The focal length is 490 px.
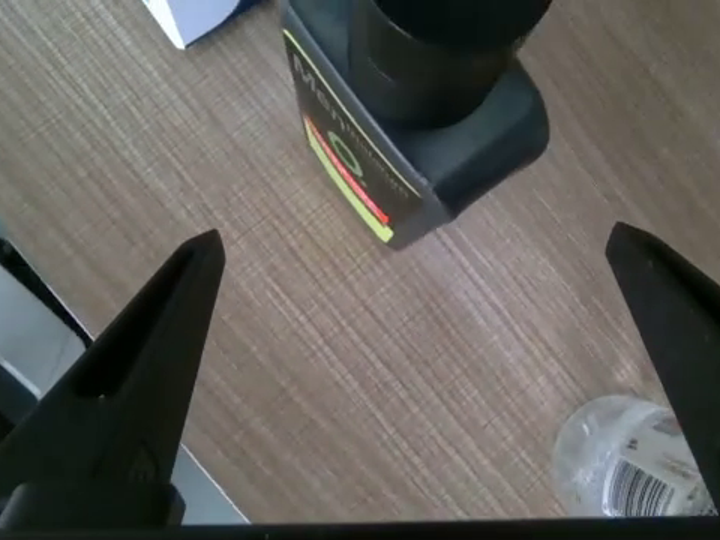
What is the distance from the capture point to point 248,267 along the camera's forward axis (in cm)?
20.8

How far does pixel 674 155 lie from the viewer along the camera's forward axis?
8.59 inches

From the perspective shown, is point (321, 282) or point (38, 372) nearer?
point (321, 282)

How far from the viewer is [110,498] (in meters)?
0.065

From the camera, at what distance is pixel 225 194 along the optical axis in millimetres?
208

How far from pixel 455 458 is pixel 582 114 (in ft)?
0.534

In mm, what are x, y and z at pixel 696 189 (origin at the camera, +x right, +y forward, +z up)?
(154, 218, 37)

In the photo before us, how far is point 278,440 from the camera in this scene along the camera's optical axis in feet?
0.675

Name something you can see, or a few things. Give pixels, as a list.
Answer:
- dark bottle (407, 111)
- white scanner (203, 15)
- clear small bottle (630, 459)

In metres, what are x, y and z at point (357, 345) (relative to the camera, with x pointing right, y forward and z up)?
(-0.001, 0.209, -0.032)

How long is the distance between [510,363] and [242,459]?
12.1 centimetres

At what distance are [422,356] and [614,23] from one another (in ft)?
0.576

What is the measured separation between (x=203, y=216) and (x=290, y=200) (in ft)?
0.121

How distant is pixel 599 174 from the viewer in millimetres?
217

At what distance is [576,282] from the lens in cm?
21.5

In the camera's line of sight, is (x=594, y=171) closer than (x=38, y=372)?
Yes

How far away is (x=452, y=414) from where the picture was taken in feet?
0.689

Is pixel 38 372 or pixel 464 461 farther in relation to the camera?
pixel 38 372
